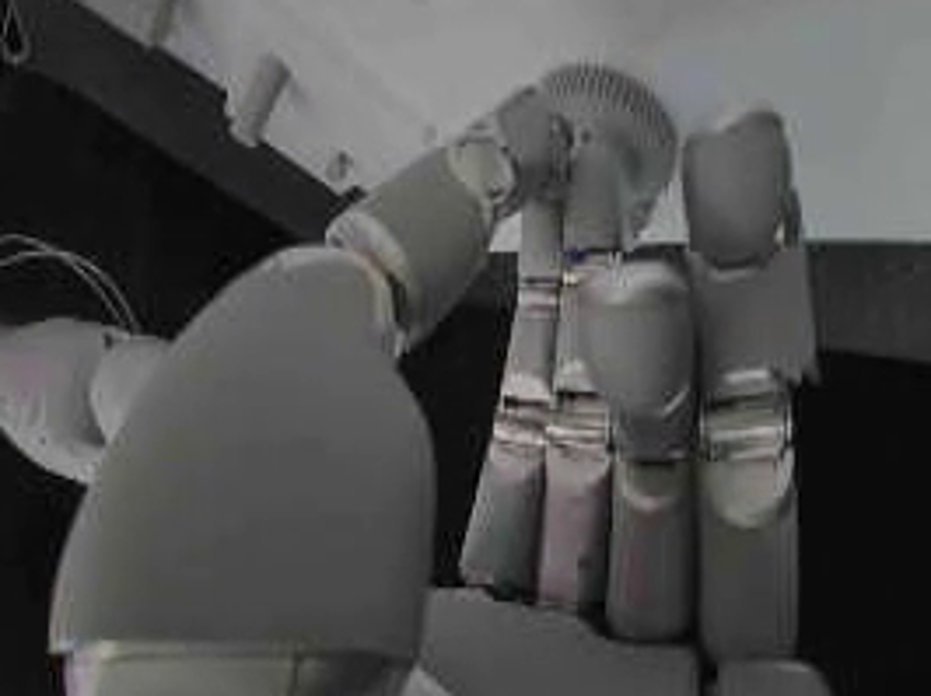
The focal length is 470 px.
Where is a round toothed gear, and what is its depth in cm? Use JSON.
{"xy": [603, 103], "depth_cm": 14.7}
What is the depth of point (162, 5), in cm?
20.2
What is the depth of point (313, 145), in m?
0.291
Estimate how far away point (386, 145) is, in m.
0.252
